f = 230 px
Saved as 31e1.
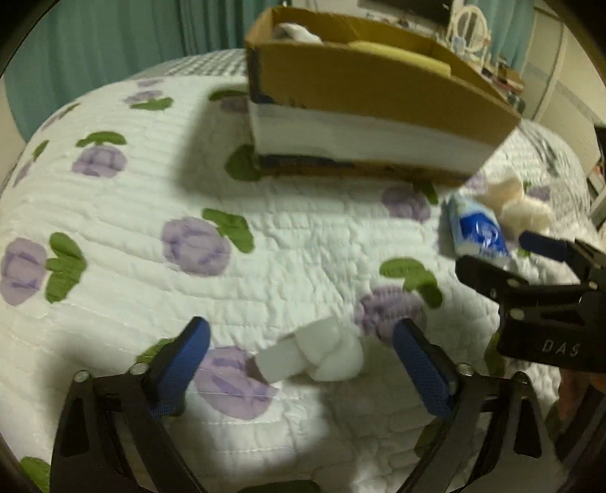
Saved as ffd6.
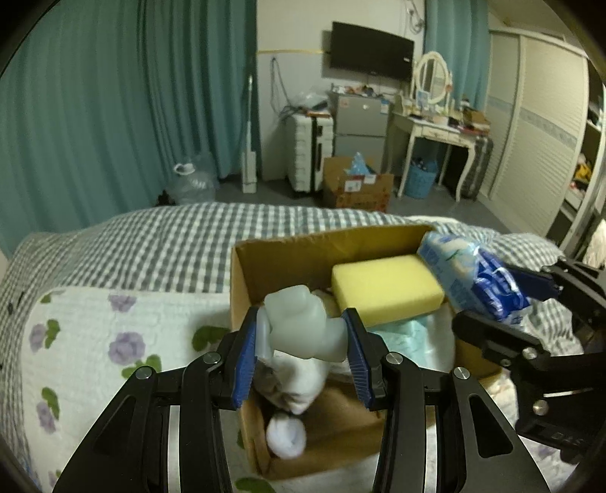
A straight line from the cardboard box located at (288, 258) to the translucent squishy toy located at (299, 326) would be 5 inches long.
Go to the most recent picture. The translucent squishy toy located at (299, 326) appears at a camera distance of 4 inches.
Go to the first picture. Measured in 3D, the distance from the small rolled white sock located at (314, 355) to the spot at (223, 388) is 2 inches.
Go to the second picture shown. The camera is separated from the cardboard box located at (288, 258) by 9 inches.
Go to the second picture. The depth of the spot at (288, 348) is 4 inches.
